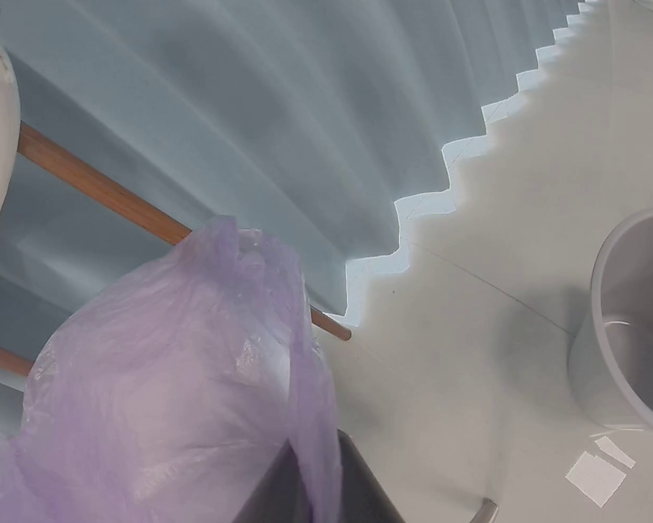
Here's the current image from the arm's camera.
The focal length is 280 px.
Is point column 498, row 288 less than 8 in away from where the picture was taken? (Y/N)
N
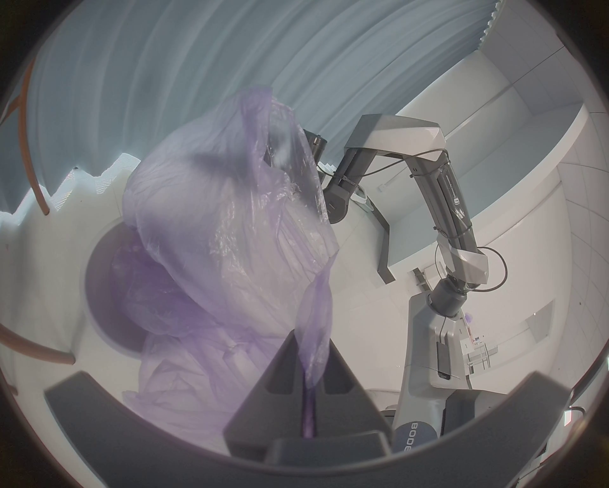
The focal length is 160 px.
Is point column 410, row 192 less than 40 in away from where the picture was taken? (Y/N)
N
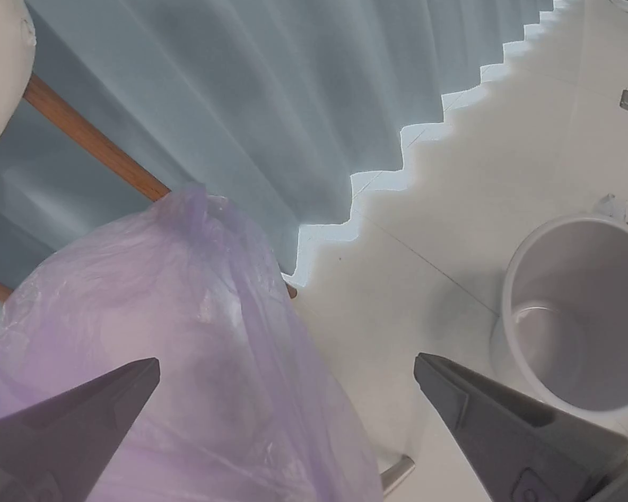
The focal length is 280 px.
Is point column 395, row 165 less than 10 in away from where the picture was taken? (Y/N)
N
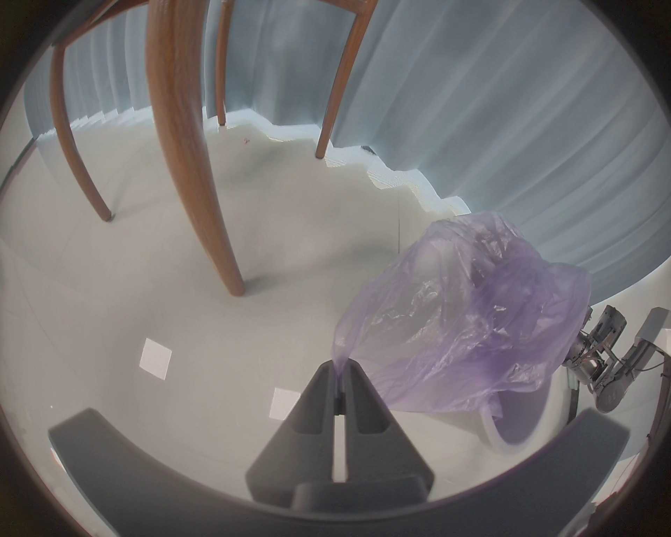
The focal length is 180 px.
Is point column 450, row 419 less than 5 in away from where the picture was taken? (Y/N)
N
